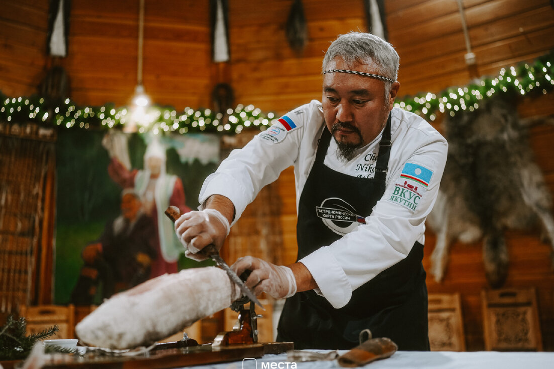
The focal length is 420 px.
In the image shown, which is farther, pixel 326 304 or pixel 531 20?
pixel 531 20

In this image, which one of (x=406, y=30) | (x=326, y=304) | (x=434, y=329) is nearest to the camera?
(x=326, y=304)

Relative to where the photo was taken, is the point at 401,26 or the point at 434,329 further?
the point at 401,26

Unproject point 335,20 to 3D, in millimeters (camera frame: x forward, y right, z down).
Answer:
(5456, 762, -2123)

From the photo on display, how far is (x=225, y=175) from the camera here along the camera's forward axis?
1.65m

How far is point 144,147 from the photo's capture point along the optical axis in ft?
16.1

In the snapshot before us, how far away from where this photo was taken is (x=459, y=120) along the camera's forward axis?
4592 millimetres

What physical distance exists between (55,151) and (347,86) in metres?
4.07

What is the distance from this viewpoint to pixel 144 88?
525 cm

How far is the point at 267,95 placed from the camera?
5366 millimetres

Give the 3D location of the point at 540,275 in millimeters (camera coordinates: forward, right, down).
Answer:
(4268, 2647, 915)

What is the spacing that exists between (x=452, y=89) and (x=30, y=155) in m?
4.57

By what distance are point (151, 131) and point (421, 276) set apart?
3856mm

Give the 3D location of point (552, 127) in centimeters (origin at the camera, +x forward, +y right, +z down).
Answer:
(435, 282, -58)

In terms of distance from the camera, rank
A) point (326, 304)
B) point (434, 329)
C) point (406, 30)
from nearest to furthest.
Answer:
point (326, 304) < point (434, 329) < point (406, 30)

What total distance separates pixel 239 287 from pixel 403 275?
0.84 metres

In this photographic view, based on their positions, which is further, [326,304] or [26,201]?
[26,201]

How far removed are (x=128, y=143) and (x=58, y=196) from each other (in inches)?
37.5

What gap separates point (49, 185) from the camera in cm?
462

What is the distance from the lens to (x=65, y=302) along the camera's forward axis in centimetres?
442

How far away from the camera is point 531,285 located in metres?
4.29

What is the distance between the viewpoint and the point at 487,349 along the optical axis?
4.08 m

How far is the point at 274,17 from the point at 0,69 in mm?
3325
